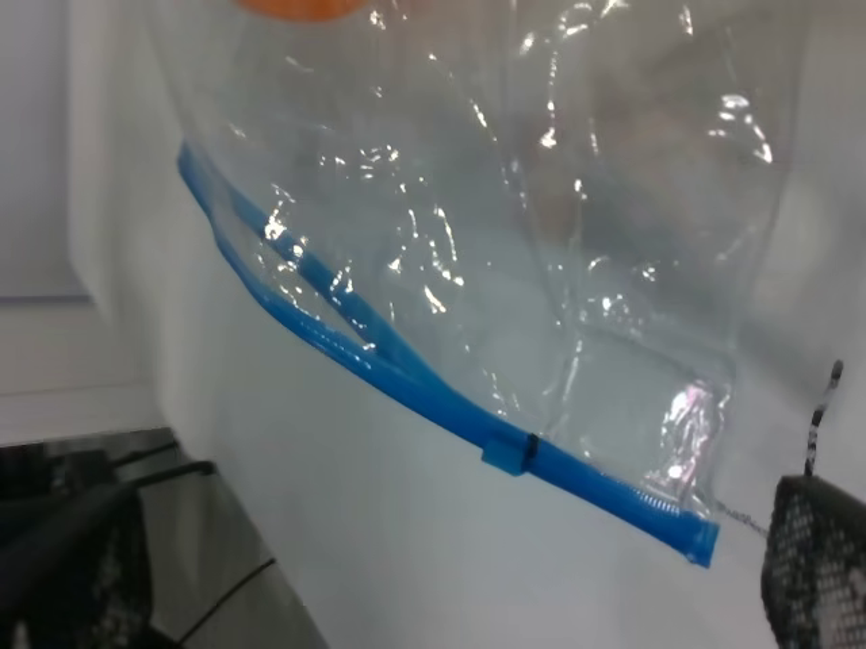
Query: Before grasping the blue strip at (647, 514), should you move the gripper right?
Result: yes
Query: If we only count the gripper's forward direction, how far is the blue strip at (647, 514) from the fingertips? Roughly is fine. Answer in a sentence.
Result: The blue strip at (647, 514) is 9 centimetres ahead.
